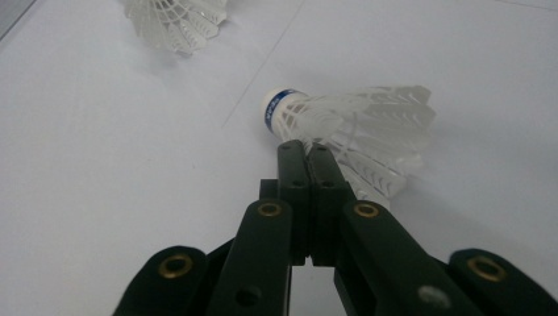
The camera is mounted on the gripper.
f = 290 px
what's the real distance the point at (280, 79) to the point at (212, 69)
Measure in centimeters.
Approx. 4.9 centimeters
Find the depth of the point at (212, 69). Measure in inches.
Approx. 7.5 inches
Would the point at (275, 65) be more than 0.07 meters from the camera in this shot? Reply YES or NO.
YES
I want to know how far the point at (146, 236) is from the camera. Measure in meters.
Approx. 0.161 meters
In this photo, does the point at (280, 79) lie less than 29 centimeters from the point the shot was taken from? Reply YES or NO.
YES
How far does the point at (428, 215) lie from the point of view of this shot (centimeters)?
Approx. 13.2 centimeters
